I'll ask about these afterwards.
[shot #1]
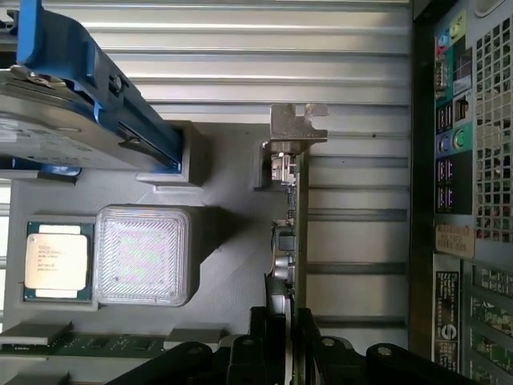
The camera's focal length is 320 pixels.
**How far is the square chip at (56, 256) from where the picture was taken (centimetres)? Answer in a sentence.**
The distance from the camera to the square chip at (56, 256) comes out to 20.7 cm.

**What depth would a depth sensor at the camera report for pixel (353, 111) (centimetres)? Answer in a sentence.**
In this image, the depth of pixel (353, 111) is roughly 23.2 cm.

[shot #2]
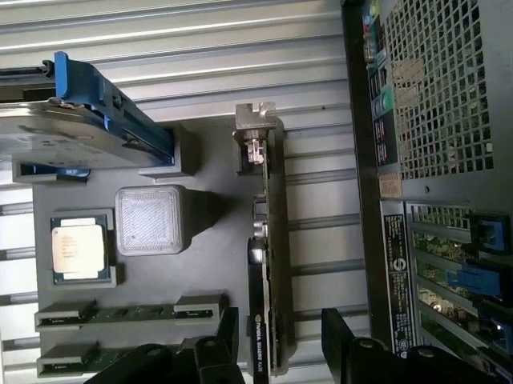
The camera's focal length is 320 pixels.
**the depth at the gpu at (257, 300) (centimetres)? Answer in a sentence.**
The range from the camera to the gpu at (257, 300) is 19.0 cm.

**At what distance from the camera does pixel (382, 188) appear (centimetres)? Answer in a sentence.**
The camera depth at pixel (382, 188) is 24.1 cm.

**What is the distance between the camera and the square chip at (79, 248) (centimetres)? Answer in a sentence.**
Judging by eye, the square chip at (79, 248) is 25.0 cm from the camera.

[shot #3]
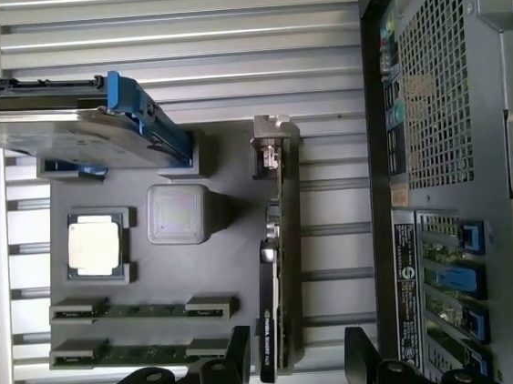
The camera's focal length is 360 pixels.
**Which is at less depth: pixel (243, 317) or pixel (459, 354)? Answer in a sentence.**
Comparing how far pixel (243, 317) and pixel (459, 354) are from the camera, the nearer is pixel (459, 354).

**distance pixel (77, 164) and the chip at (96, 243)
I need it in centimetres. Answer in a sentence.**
The 3D distance between pixel (77, 164) and the chip at (96, 243) comes to 6.6 cm.

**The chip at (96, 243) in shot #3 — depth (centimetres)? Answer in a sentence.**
The chip at (96, 243) in shot #3 is at a depth of 29.5 cm.

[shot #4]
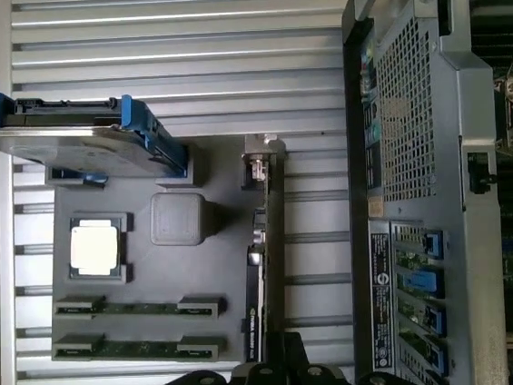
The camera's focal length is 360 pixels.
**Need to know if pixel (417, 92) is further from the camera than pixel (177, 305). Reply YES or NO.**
NO

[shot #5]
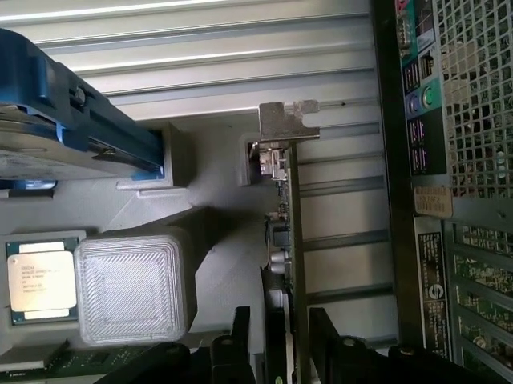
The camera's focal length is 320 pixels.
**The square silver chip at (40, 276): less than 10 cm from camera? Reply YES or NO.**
NO

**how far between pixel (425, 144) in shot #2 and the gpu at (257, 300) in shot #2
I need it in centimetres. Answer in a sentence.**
The direct distance between pixel (425, 144) in shot #2 and the gpu at (257, 300) in shot #2 works out to 13.3 cm.

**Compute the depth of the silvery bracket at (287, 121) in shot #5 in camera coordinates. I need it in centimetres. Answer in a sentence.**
The silvery bracket at (287, 121) in shot #5 lies at roughly 9.9 cm from the camera.

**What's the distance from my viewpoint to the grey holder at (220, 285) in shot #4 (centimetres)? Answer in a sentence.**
The distance between the lens and the grey holder at (220, 285) in shot #4 is 32.2 cm.

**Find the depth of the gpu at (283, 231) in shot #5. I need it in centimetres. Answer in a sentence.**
The gpu at (283, 231) in shot #5 sits 14.6 cm from the camera.

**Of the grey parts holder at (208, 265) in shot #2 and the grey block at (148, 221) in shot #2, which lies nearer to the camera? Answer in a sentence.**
Of the grey parts holder at (208, 265) in shot #2 and the grey block at (148, 221) in shot #2, the lower depth value goes to the grey block.

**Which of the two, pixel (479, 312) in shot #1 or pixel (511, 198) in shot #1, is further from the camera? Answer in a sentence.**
Of pixel (479, 312) in shot #1 and pixel (511, 198) in shot #1, the more remote from the camera is pixel (479, 312) in shot #1.

